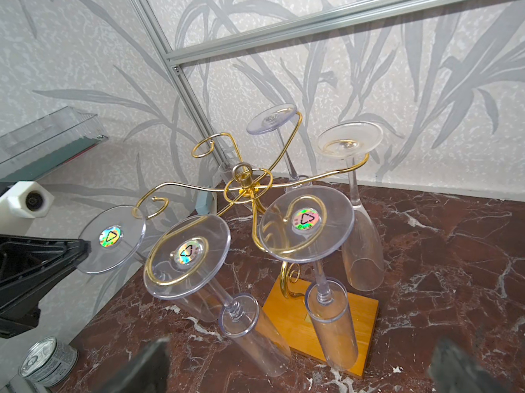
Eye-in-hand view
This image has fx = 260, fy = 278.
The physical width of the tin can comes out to 9.6 cm.
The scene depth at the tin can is 53.6 cm.
